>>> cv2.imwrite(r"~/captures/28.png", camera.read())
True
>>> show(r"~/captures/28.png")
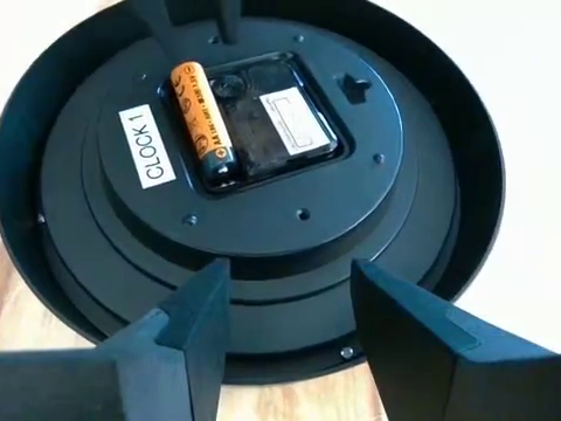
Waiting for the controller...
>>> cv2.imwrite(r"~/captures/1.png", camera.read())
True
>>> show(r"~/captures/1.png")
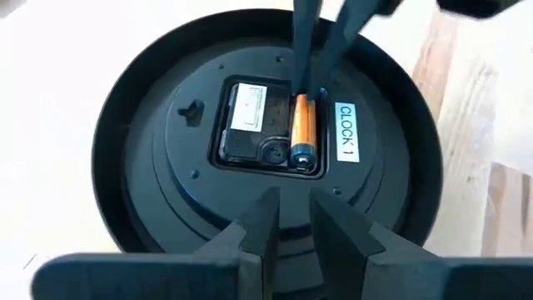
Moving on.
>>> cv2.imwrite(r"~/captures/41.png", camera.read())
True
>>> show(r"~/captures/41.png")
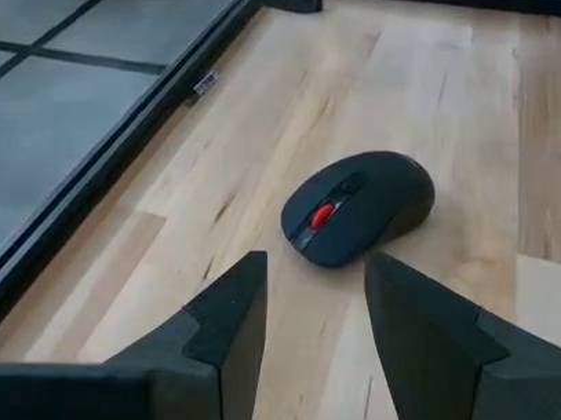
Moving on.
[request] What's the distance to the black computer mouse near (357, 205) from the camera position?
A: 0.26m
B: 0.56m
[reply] A: 0.26m
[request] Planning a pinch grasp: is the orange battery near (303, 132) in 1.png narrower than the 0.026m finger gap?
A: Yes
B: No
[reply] A: Yes
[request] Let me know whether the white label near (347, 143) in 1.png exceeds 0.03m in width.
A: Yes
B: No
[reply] B: No
